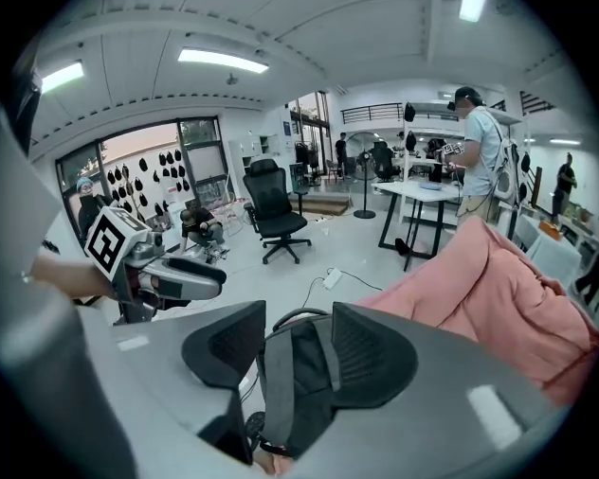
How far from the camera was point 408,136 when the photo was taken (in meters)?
1.387

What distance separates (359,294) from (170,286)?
1.259 m

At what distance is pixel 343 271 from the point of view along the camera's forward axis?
54.92 inches

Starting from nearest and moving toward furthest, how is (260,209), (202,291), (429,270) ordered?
1. (202,291)
2. (429,270)
3. (260,209)

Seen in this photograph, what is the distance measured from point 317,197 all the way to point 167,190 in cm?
297.5

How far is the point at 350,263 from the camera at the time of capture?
4.836 feet

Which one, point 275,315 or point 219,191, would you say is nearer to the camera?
point 275,315

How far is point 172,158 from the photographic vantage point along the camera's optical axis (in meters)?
2.077

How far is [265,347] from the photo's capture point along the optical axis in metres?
0.304

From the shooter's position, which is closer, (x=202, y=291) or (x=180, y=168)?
(x=202, y=291)

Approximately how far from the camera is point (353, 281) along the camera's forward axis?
1.257m

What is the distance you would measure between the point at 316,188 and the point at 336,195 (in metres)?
0.962

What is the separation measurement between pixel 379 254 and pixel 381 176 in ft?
7.486

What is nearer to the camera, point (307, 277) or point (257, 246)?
point (307, 277)

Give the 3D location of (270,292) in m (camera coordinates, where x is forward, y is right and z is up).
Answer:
(1.294, -0.271, -0.497)

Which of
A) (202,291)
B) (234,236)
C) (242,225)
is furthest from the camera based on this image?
(242,225)

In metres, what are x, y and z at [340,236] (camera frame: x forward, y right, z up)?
(1.981, 0.584, 0.046)

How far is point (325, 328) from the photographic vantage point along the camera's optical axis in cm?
34.1

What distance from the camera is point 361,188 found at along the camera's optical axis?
10.607 ft

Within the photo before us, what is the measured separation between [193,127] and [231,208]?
2.127m

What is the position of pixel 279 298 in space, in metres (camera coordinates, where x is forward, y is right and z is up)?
(1.218, -0.180, -0.528)

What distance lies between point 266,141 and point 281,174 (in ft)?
7.052

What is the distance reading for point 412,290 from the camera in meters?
0.335
